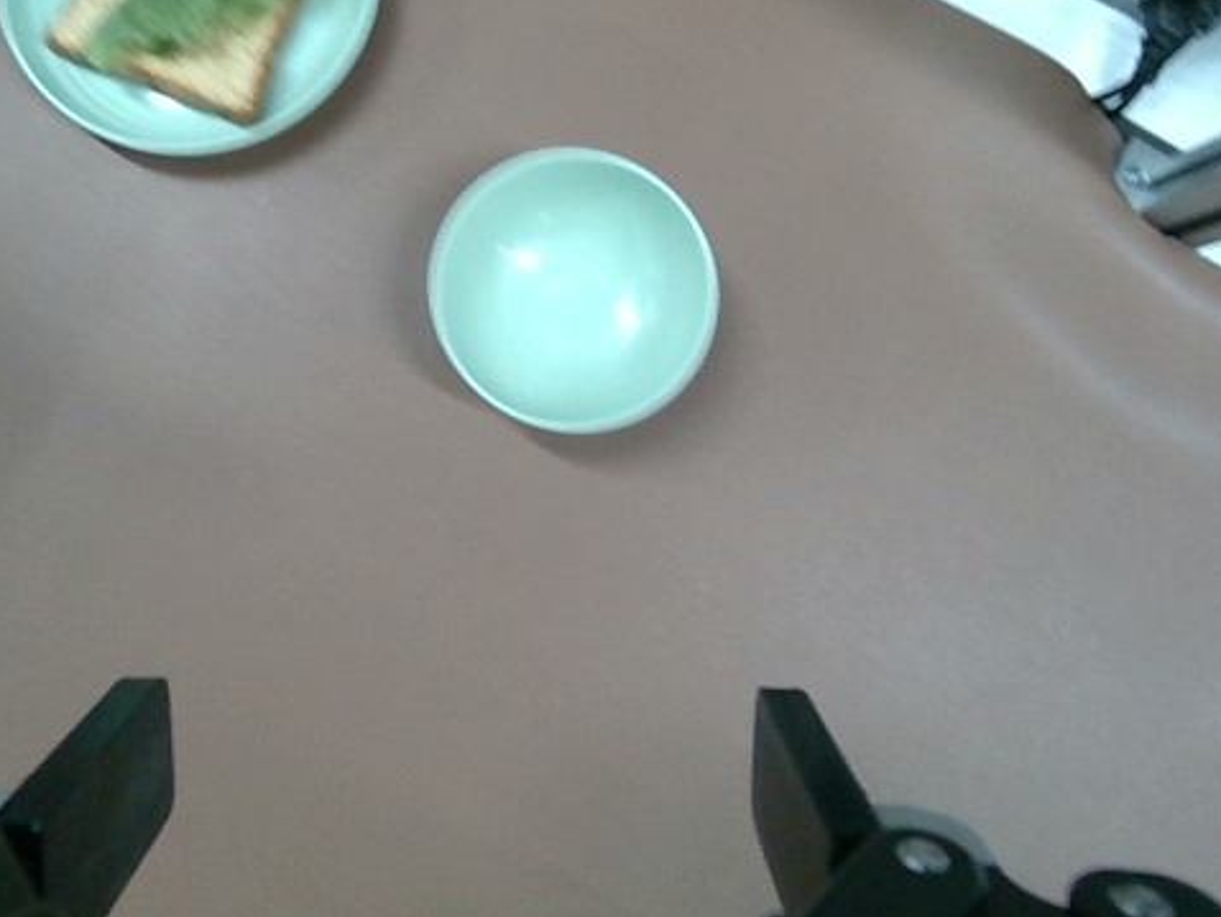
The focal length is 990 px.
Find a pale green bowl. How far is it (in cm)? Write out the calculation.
Pixel: (573, 284)
Opposite edges: (427, 292), (719, 292)
Span in pixels = 719 - 427 = 292 px
True span ~ 13.7 cm
Depth = focal length * true span / span in pixels = 990 * 13.7 / 292 = 46.4 cm
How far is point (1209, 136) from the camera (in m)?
0.536
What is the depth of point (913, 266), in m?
0.528
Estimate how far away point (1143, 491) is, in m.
0.519
